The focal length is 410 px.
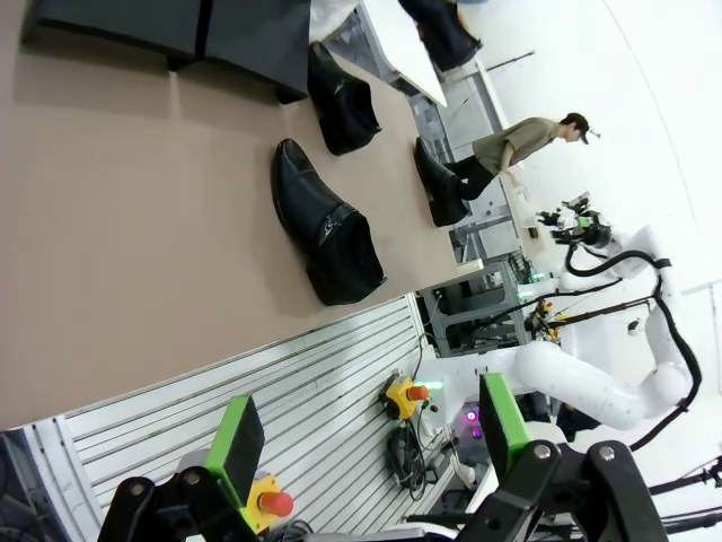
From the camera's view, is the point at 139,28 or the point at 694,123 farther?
the point at 694,123

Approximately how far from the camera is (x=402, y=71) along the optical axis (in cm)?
134.0

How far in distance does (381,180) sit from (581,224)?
541mm

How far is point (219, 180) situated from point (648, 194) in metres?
4.002

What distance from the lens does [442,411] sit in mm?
1039

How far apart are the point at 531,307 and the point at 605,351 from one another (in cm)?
82.0

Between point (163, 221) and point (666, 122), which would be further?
point (666, 122)

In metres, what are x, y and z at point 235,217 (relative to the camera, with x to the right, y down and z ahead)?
(-0.168, -0.079, 0.516)

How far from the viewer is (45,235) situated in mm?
299

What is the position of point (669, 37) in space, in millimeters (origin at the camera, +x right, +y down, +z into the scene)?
(3077, -2407, 2757)

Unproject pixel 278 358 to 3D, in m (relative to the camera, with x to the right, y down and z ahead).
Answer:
(-0.152, 0.144, 0.711)

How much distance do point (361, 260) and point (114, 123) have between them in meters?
0.392

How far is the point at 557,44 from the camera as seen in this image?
3.483 metres

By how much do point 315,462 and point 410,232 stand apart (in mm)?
564

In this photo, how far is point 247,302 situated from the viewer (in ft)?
1.648

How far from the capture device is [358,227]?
60.7 cm

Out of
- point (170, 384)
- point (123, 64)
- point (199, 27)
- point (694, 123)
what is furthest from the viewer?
point (694, 123)

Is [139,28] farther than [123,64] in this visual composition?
No

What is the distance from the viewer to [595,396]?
81.7cm

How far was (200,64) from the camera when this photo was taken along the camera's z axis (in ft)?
1.662

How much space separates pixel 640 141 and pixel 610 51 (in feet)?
3.283

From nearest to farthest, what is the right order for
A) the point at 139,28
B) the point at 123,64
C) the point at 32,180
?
the point at 32,180 → the point at 139,28 → the point at 123,64

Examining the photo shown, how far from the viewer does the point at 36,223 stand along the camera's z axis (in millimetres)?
291
